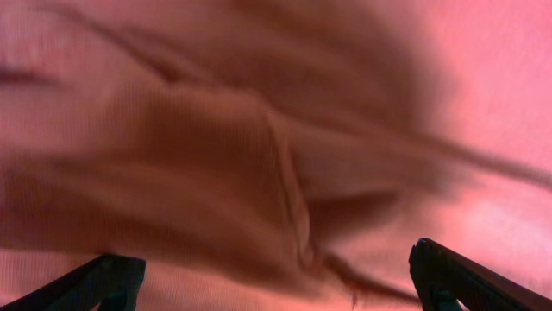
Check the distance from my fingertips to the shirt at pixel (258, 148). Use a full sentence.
The shirt at pixel (258, 148) sits 3.8 centimetres from the gripper's fingertips.

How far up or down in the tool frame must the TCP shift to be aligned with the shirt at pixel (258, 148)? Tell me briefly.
Go 3.0 centimetres up.

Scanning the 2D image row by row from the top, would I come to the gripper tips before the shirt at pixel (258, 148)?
No.

